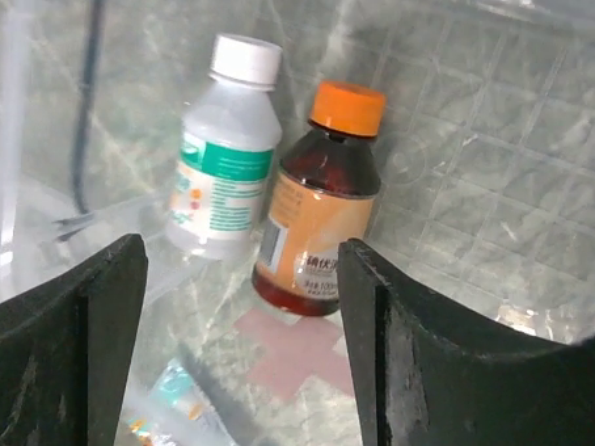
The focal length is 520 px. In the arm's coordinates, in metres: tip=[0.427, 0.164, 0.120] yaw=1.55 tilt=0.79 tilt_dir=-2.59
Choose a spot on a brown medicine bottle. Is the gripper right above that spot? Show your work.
Brown medicine bottle: pixel (328, 179)
Spot straight below the gripper: (332, 194)
Offset right in the picture ≈ -0.002 m
Offset up in the picture ≈ 0.005 m
Picture right, in the arm's axes = (cos(yaw), sin(yaw)) = (cos(1.55), sin(1.55)) = (0.021, 1.000)
Picture up, in the arm's axes = (-sin(yaw), cos(yaw)) = (-1.000, 0.021)
Move = offset right × picture right + offset up × picture up = -0.002 × (0.021, 1.000) + 0.005 × (-1.000, 0.021) = (-0.005, -0.002) m
New position = tip + move = (0.427, 0.164) + (-0.005, -0.002) = (0.422, 0.162) m
Length of the move = √((-0.005)² + (-0.002)²) = 0.005 m
Lined up (within 0.02 m)? 0.005 < 0.02, so yes
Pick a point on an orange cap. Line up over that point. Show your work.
Orange cap: pixel (346, 106)
Spot straight below the gripper: (332, 194)
Offset right in the picture ≈ 0.001 m
Offset up in the picture ≈ 0.033 m
Picture right, in the arm's axes = (cos(yaw), sin(yaw)) = (cos(1.55), sin(1.55)) = (0.021, 1.000)
Picture up, in the arm's axes = (-sin(yaw), cos(yaw)) = (-1.000, 0.021)
Move = offset right × picture right + offset up × picture up = 0.001 × (0.021, 1.000) + 0.033 × (-1.000, 0.021) = (-0.033, 0.002) m
New position = tip + move = (0.427, 0.164) + (-0.033, 0.002) = (0.394, 0.166) m
Length of the move = √((-0.033)² + 0.002²) = 0.033 m
Lined up already (within 0.02 m)? 0.033 ≥ 0.02, so no
